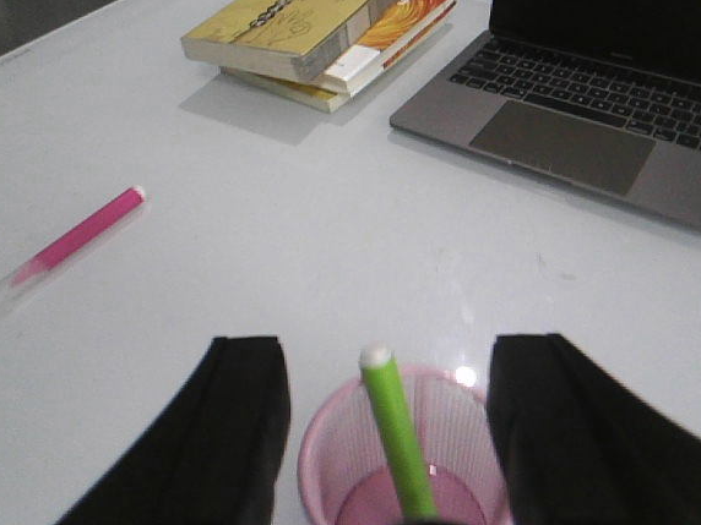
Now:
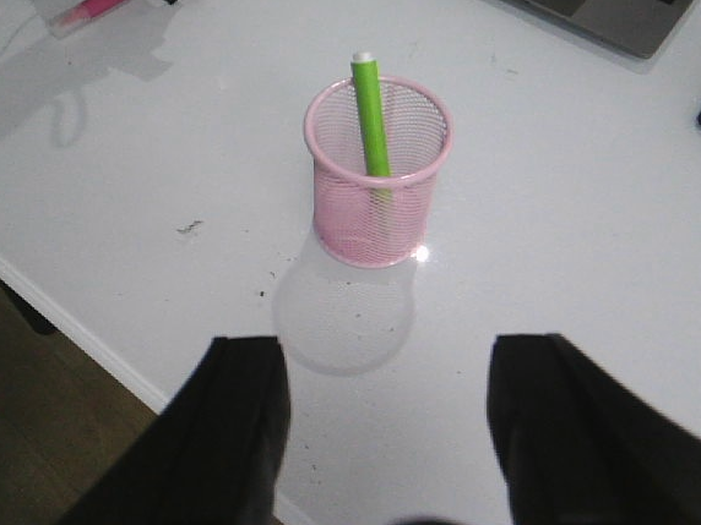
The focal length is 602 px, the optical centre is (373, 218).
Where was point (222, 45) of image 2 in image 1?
[204, 286]
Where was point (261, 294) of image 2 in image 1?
out of view
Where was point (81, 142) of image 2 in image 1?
[17, 460]
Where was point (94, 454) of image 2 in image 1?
out of view
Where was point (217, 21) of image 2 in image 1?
[199, 253]
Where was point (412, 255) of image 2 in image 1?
out of view
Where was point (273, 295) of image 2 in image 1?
out of view
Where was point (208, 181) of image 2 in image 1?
hidden
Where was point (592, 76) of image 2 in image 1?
[672, 272]
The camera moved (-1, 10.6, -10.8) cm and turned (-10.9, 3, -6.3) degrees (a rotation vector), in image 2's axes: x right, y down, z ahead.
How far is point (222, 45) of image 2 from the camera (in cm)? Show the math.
Match in image 1: (204, 286)
Lens distortion: small
With the camera's turn undone = (204, 286) rotated by (10.9, -3, 6.3) degrees = (169, 150)
Shift in y = 150 − 45 = 105 px
Pixels from centre = 150 − 218 = -68 px
Depth = (focal length × move down − pixels from centre × move ahead) / shift = (602 × 10.6 − (-68) × (-10.8)) / 105 = (6381.2 − 734.4) / 105 = 5646.8 / 105 = 53.8 cm
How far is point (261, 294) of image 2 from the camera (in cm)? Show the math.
Match in image 1: out of view, so can't triangulate
Estimated depth ≈ 40.0 cm
